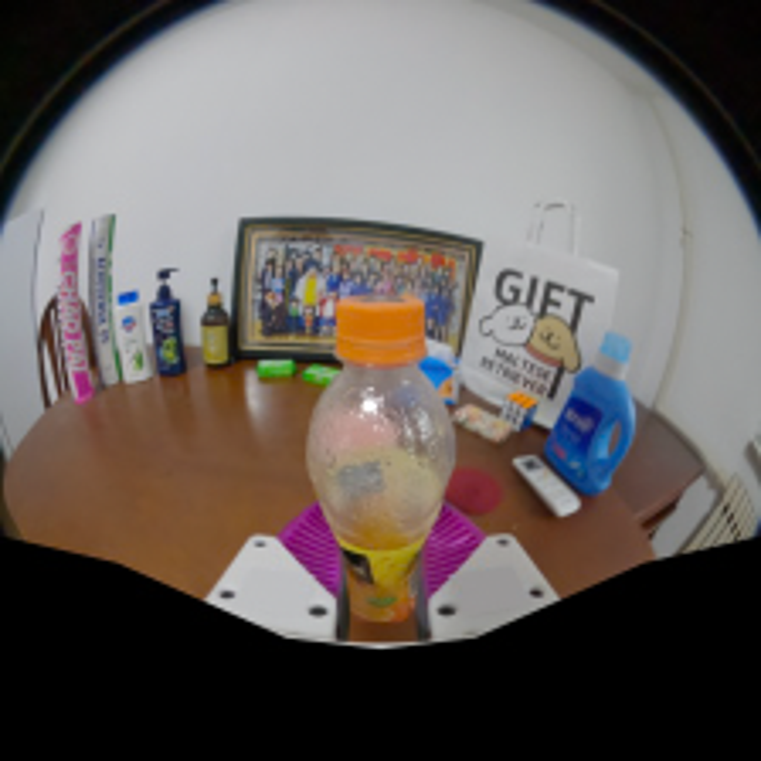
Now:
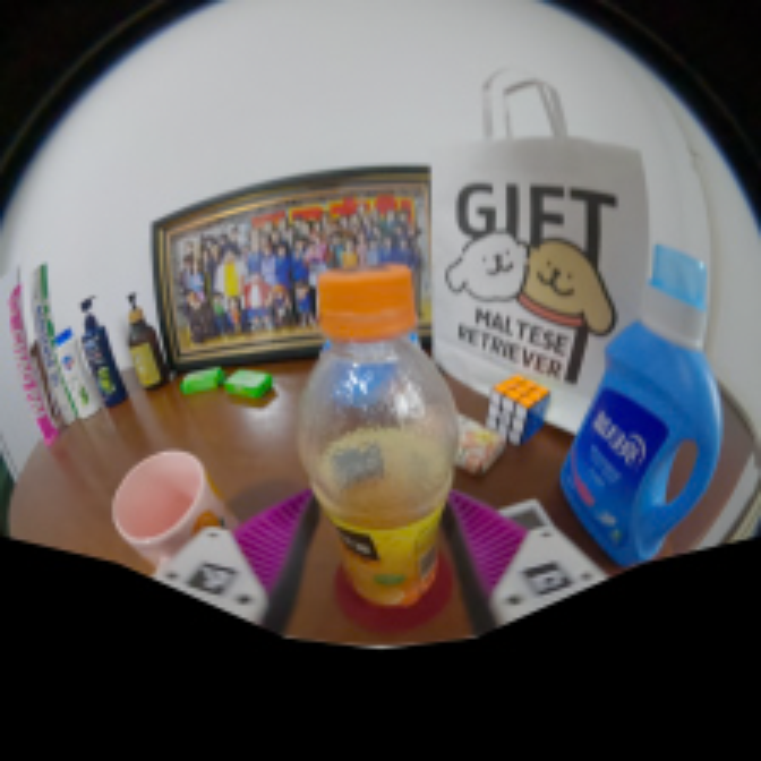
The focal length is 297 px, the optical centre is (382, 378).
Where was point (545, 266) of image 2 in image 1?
[545, 329]
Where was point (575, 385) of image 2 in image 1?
[552, 400]
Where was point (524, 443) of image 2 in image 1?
[523, 430]
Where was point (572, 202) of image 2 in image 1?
[568, 296]
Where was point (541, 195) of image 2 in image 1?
[551, 288]
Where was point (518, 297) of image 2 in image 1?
[525, 345]
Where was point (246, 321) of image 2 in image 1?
[316, 326]
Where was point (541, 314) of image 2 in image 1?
[538, 357]
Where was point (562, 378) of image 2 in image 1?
[545, 396]
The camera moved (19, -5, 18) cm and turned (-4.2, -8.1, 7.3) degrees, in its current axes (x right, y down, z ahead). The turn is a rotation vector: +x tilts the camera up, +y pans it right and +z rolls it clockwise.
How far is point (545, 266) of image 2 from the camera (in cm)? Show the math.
In image 1: (545, 329)
Lens distortion: too large to triangulate
Depth ~ 28.2 cm
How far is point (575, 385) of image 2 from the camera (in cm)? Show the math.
In image 1: (552, 400)
Lens distortion: too large to triangulate
Depth ~ 29.9 cm
